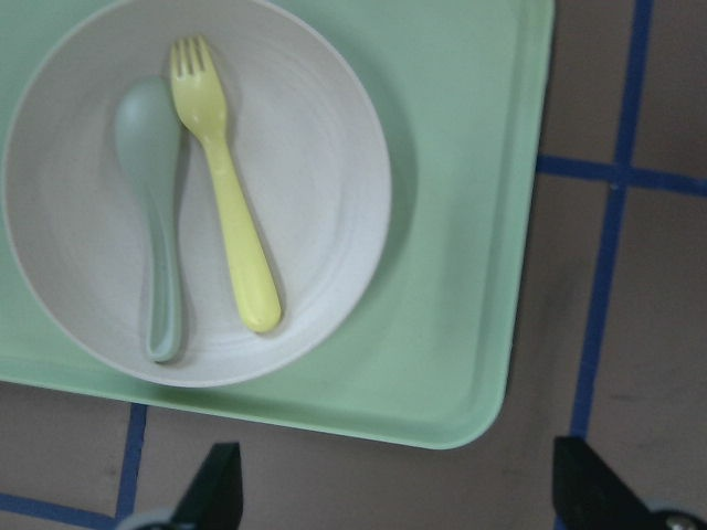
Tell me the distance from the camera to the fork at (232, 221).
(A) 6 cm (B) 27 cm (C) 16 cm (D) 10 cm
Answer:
(B) 27 cm
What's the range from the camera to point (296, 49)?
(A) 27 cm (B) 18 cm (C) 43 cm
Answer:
(A) 27 cm
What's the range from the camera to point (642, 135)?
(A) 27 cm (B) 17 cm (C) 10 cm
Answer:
(A) 27 cm
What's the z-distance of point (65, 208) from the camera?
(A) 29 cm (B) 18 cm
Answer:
(A) 29 cm
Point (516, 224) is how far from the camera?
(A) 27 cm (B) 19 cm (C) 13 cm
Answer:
(A) 27 cm
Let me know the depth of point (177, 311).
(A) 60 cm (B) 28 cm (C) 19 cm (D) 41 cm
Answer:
(B) 28 cm
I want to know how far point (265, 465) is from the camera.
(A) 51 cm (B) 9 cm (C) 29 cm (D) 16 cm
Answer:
(C) 29 cm
